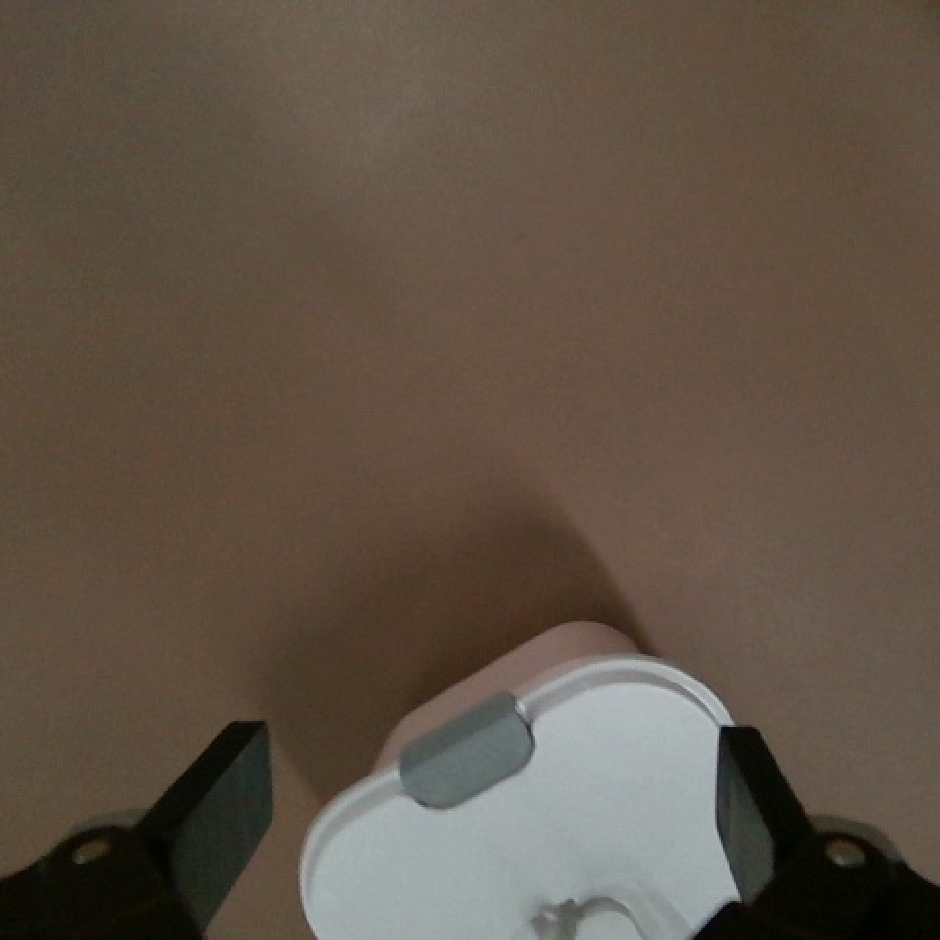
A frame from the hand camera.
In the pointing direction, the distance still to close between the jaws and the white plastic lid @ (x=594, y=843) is 8.0 in.
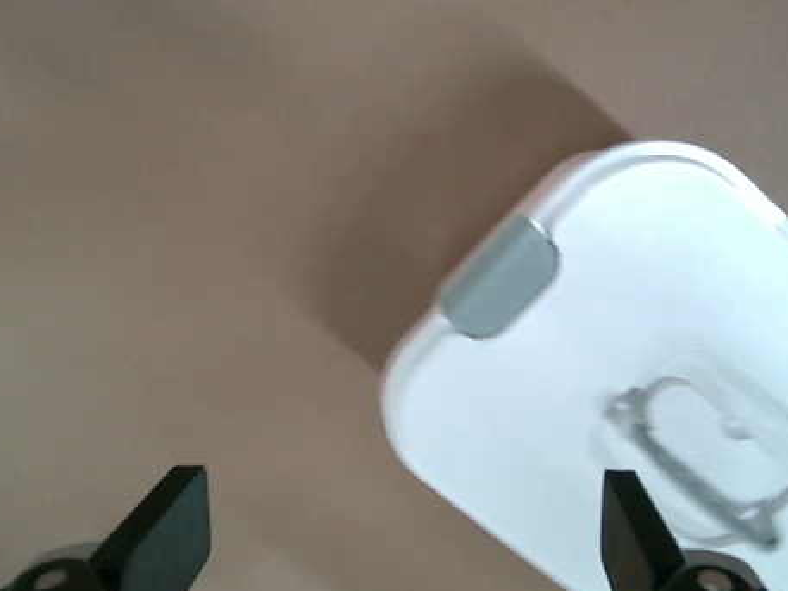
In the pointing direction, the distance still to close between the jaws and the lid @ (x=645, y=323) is 7.2 in.
